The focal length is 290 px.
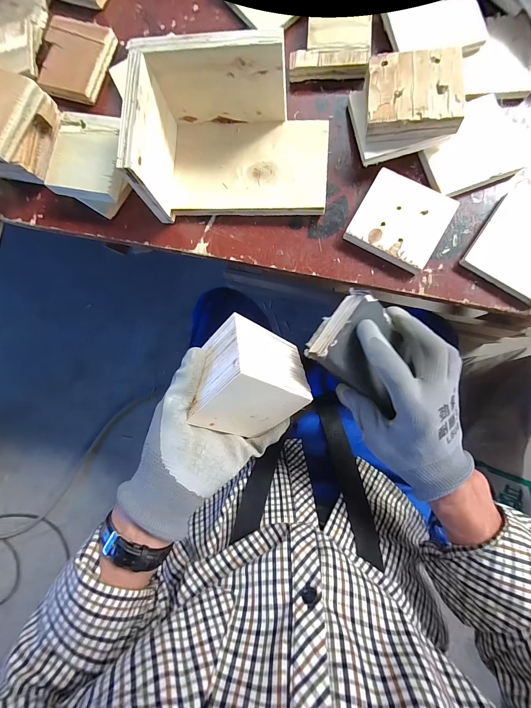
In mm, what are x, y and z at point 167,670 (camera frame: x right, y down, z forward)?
(-64, 206, 191)

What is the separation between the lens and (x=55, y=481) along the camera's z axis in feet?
3.213

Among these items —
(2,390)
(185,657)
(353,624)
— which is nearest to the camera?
(185,657)

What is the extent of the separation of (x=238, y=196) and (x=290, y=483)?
340 mm

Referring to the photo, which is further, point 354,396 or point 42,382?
point 42,382

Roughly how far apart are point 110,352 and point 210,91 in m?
0.947

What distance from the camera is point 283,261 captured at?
1.105ft

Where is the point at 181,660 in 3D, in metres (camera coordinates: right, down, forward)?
(-0.057, 0.209, 0.201)

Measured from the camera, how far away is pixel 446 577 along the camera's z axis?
0.925 ft

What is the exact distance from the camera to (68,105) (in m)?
0.380

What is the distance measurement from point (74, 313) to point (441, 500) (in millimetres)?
1180

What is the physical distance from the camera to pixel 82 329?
105.2 centimetres

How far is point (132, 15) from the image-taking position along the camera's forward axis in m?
0.375

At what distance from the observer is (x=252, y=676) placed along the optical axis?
19.7cm

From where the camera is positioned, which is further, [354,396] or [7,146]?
[7,146]

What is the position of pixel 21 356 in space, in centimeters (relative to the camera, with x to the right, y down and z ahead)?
(-84.8, 0.8, 102.0)

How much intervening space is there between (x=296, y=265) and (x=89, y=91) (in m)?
0.336

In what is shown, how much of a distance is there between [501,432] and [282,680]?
0.520 metres

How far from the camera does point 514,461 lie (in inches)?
19.12

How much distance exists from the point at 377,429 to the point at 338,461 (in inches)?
5.17

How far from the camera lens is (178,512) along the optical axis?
0.258 metres

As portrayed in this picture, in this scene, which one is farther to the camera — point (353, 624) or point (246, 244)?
point (246, 244)

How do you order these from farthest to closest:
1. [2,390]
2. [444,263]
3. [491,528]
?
1. [2,390]
2. [444,263]
3. [491,528]
